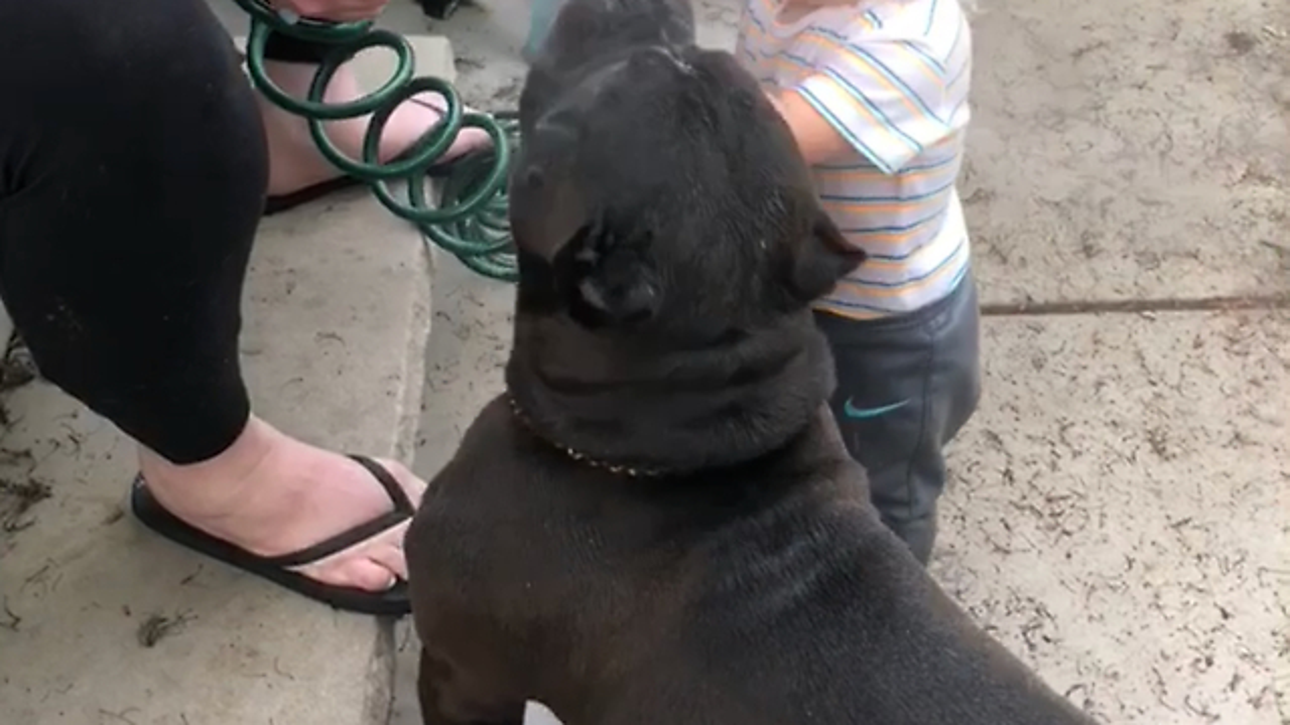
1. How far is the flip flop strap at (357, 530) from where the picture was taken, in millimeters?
Approx. 1956 millimeters.
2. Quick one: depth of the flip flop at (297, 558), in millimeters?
Approx. 1935 millimeters.
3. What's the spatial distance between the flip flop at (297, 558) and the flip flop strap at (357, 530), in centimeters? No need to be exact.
Approx. 5 centimeters.
